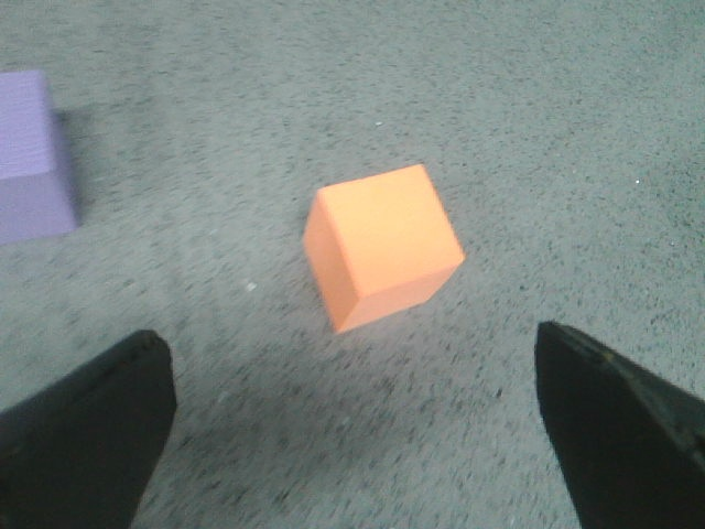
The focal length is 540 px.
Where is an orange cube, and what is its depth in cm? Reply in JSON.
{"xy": [380, 241], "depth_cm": 26.2}
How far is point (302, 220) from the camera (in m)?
0.328
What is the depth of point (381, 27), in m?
0.419
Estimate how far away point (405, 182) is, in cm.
28.2
